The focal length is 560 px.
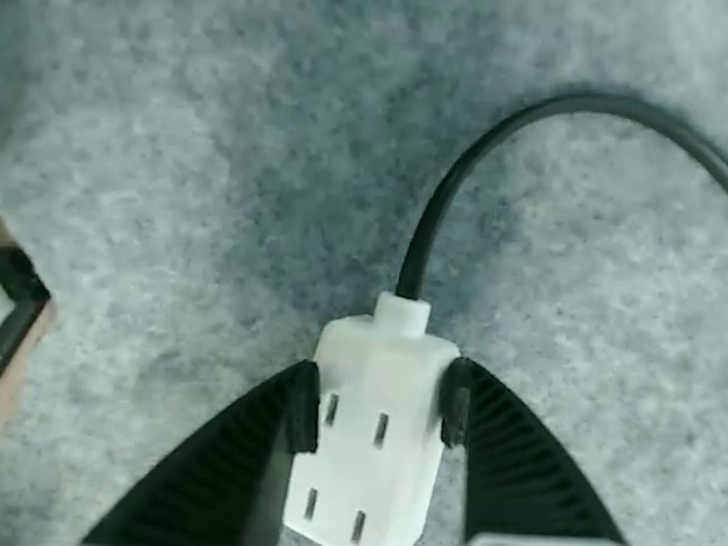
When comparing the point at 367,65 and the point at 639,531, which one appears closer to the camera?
the point at 367,65

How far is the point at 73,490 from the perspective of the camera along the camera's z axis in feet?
0.43

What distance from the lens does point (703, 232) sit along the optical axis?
0.392 ft

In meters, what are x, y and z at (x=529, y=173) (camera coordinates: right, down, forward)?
(0.034, -0.020, 0.117)

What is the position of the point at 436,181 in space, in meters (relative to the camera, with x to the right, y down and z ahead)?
(0.015, -0.019, 0.117)

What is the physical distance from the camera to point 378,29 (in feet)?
0.35

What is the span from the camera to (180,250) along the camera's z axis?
0.388ft

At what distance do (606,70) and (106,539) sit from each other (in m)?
0.12

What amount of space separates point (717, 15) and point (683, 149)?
25 mm

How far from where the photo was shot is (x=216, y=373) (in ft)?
0.41

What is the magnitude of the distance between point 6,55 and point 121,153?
0.088 ft

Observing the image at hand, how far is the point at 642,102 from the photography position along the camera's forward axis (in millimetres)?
112

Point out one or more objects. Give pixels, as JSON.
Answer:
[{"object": "white outlet block", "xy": [369, 480]}]

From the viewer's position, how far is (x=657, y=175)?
117 mm

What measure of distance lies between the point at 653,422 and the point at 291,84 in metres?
0.11

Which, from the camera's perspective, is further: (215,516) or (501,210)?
(501,210)

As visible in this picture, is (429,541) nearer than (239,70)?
No

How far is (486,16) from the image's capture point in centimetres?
10.8
